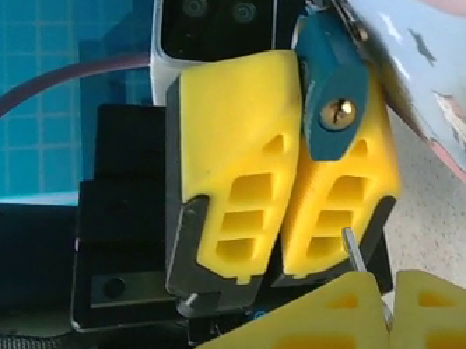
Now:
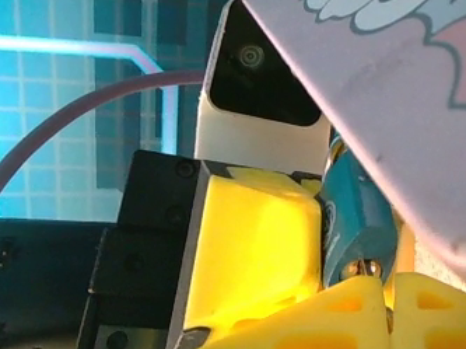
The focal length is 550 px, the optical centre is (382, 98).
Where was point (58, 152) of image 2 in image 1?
hidden
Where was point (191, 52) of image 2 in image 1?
hidden
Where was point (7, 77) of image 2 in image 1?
out of view
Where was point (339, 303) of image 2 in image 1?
moved
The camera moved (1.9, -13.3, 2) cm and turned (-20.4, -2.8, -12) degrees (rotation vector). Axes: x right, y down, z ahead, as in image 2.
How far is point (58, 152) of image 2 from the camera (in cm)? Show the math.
Same point in image 1: hidden, so can't triangulate
Depth by eye: about 67.9 cm
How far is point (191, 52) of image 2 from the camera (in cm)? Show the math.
Same point in image 1: hidden, so can't triangulate
Depth by eye: about 67.8 cm
